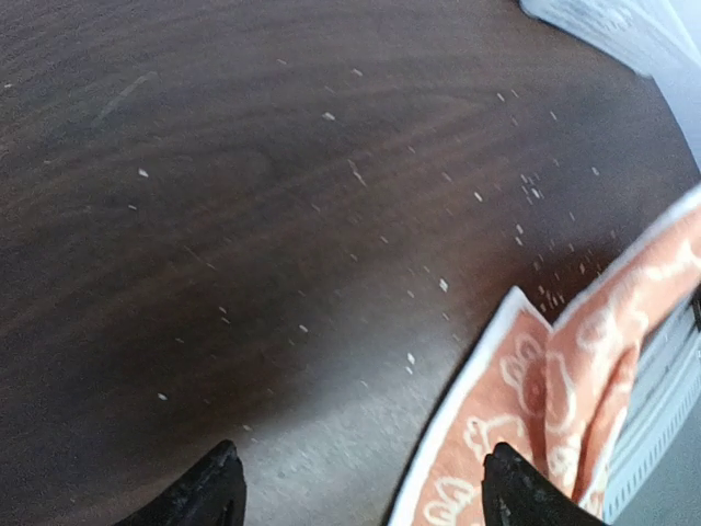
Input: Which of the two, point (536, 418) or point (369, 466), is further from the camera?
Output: point (536, 418)
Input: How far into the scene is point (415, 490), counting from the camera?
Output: 7.7 inches
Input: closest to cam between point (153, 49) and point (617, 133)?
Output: point (153, 49)
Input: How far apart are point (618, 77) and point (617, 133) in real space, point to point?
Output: 5.2 inches
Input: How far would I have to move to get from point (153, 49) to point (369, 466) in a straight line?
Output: 12.0 inches
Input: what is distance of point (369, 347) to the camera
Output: 8.1 inches
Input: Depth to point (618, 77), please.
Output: 14.8 inches
